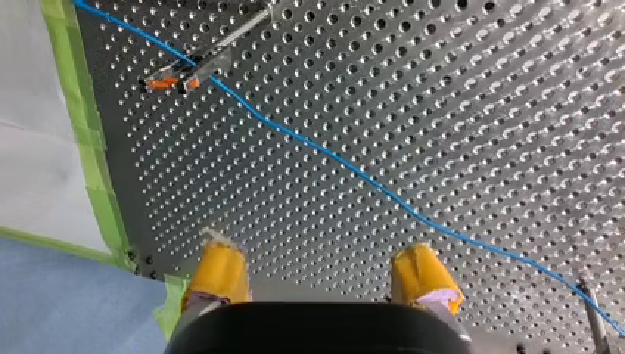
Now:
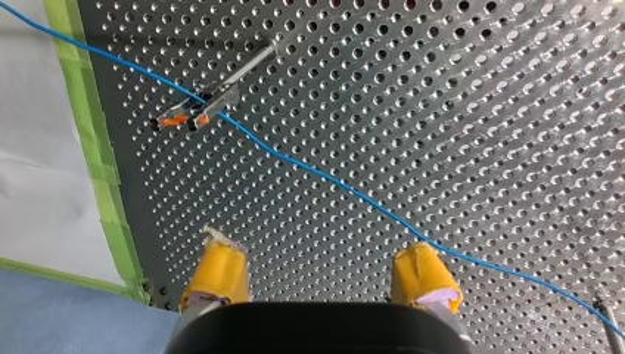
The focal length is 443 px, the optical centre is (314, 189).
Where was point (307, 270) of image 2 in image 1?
[295, 244]
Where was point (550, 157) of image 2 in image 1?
[545, 137]
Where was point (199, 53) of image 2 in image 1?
[191, 15]
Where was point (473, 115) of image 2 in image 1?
[471, 92]
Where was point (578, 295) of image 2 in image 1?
[563, 277]
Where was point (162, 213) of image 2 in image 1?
[149, 180]
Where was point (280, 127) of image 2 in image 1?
[273, 96]
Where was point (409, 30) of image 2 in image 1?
[410, 0]
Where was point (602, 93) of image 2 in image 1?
[602, 74]
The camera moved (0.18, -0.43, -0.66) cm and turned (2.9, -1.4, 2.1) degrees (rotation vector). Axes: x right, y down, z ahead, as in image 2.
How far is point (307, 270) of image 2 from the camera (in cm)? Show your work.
Match in image 1: (295, 244)
Lens distortion: small
Corrected for the turn = (295, 244) rotated by (-2.9, 1.4, -2.1) degrees = (308, 267)
Parallax in y = 267 - 270 = -3 px, too small to triangulate
Estimated depth: about 53.9 cm
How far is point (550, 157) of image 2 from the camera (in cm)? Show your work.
Match in image 1: (545, 137)
Lens distortion: small
Corrected for the turn = (545, 137) rotated by (-2.9, 1.4, -2.1) degrees = (556, 150)
Parallax in y = 150 - 157 = -7 px, too small to triangulate
Estimated depth: about 38.3 cm
